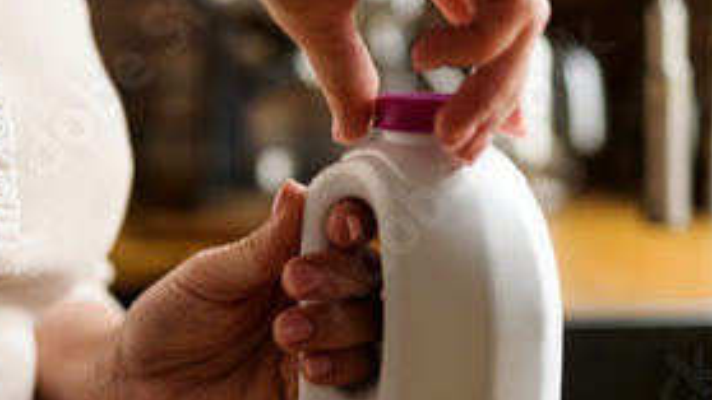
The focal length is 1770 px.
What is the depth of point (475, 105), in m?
0.711
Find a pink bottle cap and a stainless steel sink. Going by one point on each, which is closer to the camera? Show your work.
Pink bottle cap: pixel (407, 113), depth ≈ 73.1 cm
Stainless steel sink: pixel (626, 385), depth ≈ 140.0 cm
Compare the depths: 73.1 < 140.0
Closer: pink bottle cap
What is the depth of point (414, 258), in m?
0.705
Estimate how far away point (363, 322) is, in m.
0.760
